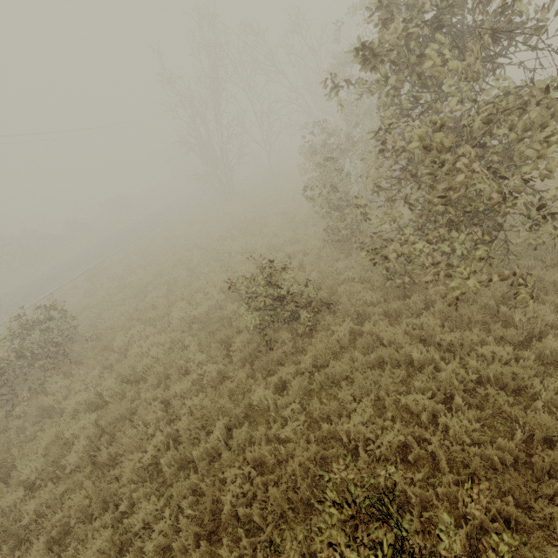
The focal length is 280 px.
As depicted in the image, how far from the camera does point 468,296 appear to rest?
6.51 metres

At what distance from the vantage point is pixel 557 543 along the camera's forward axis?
310 cm

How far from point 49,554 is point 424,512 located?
19.8 ft

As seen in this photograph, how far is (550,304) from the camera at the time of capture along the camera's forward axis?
5348 mm

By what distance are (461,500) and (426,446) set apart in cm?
329

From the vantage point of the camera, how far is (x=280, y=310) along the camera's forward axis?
725 cm

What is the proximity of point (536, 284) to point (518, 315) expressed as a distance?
3.46 ft

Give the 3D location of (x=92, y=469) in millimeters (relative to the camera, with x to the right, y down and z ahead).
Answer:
(-3956, 4049, 5930)

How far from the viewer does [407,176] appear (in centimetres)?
559

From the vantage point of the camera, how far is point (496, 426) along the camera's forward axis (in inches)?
170

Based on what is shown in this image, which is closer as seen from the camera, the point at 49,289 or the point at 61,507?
the point at 61,507

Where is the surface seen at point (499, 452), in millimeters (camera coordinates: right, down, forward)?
(3051, 2411, 3867)

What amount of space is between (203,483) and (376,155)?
655cm

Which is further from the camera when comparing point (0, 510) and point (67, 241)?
point (67, 241)

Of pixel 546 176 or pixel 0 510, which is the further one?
pixel 0 510

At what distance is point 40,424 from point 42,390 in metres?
1.64

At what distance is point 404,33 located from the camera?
401cm

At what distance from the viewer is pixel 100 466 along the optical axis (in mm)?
5953

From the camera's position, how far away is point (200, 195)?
1256 inches

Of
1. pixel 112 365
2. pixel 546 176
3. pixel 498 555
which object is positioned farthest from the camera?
pixel 112 365

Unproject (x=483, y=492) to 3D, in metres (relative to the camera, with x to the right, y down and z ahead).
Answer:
(2.74, 2.86, 3.74)

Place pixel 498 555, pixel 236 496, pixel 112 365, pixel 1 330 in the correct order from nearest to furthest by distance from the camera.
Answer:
pixel 498 555, pixel 236 496, pixel 112 365, pixel 1 330
